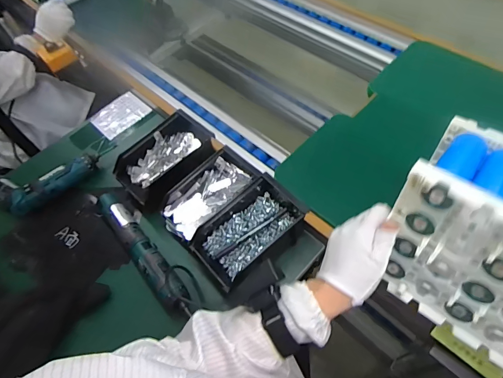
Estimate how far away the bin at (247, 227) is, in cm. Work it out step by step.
Edges: (207, 268), (292, 196)
Real size ≈ 17.8 cm
Apparent size = √((292 - 207)² + (268 - 196)²) = 111 px
Focal length ≈ 340 px
Depth = focal length × real size / apparent size = 340 × 17.8 / 111 = 54.5 cm
